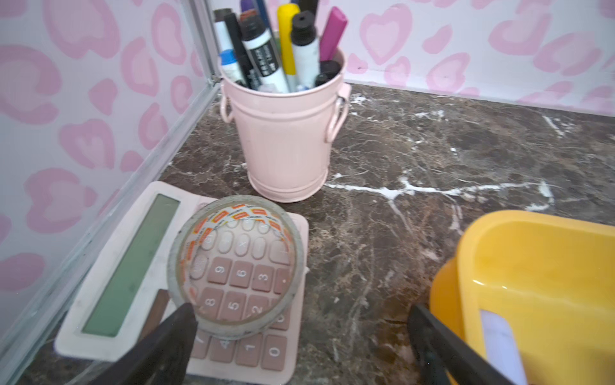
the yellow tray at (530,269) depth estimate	163 millimeters.
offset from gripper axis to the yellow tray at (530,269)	Right: 175 millimeters, down: 35 millimeters.
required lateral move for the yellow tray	Right.
